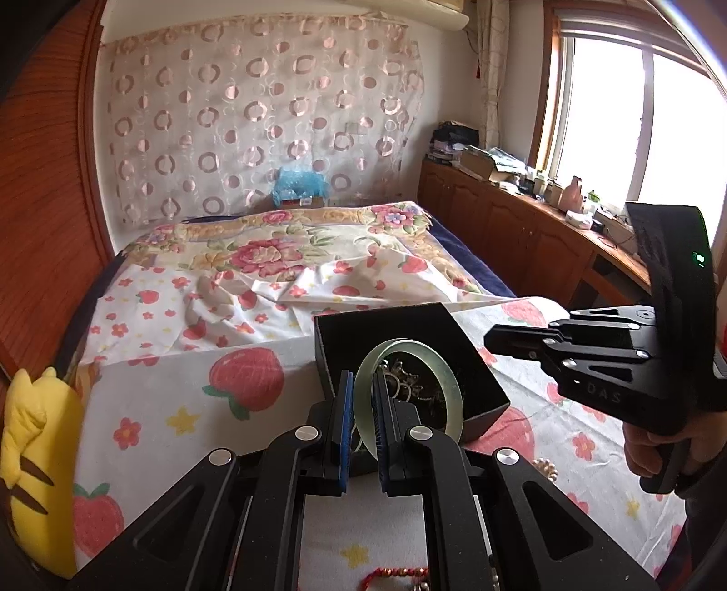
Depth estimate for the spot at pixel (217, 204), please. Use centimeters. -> 167.1 centimeters
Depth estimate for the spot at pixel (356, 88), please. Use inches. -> 58.1 inches
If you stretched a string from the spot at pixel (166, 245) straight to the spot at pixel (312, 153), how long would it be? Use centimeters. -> 124.4 centimeters
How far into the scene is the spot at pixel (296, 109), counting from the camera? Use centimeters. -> 147.2 centimeters
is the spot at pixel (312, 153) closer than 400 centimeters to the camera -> Yes
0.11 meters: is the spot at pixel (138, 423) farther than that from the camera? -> Yes
